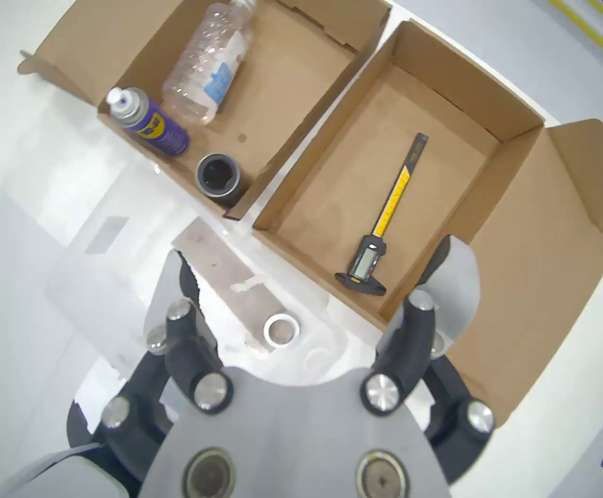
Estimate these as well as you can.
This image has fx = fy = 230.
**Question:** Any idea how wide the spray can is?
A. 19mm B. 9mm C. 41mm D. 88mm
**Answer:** C

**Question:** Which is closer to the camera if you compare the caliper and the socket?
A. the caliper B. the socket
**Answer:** B

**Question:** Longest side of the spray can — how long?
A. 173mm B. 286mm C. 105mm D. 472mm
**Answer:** C

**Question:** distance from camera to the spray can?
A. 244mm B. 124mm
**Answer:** A

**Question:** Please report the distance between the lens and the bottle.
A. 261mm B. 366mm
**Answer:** A

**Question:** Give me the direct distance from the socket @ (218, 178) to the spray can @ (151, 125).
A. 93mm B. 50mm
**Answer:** A

